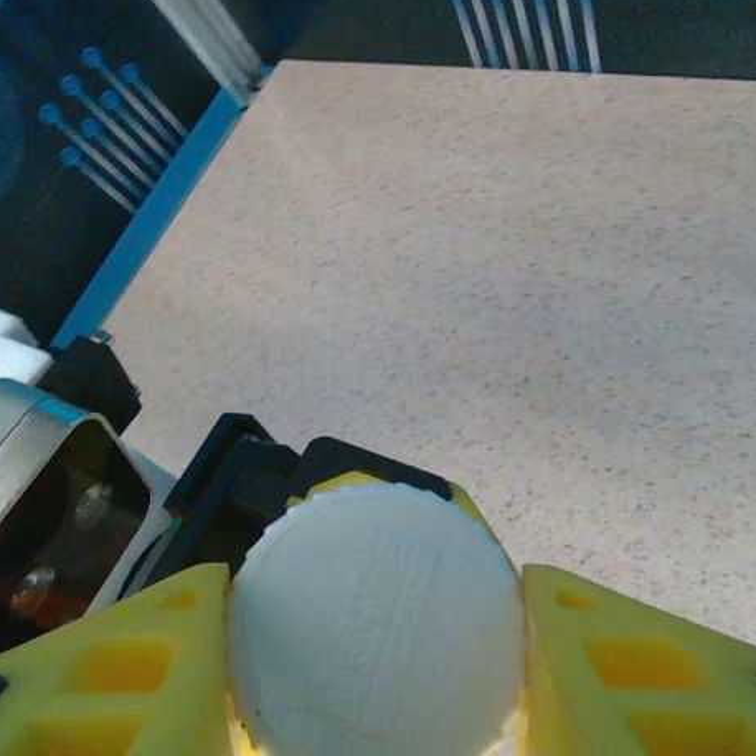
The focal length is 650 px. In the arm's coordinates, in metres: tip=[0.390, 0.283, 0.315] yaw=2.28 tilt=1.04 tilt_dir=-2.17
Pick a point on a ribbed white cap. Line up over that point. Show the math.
Ribbed white cap: pixel (375, 616)
Spot straight below the gripper: (378, 606)
Error right in the picture ≈ 0.005 m
Error up in the picture ≈ -0.003 m
Picture right, in the arm's axes = (cos(yaw), sin(yaw)) = (cos(2.28), sin(2.28)) = (-0.651, 0.759)
Picture up, in the arm's axes = (-sin(yaw), cos(yaw)) = (-0.759, -0.651)
Move = error right × picture right + error up × picture up = 0.005 × (-0.651, 0.759) + (-0.003) × (-0.759, -0.651) = (-0.001, 0.006) m
Goal = tip + move = (0.390, 0.283) + (-0.001, 0.006) = (0.389, 0.289) m
Length of the move = √((-0.001)² + 0.006²) = 0.006 m
Lined up to begin with (within 0.02 m)? 0.006 < 0.02, so yes
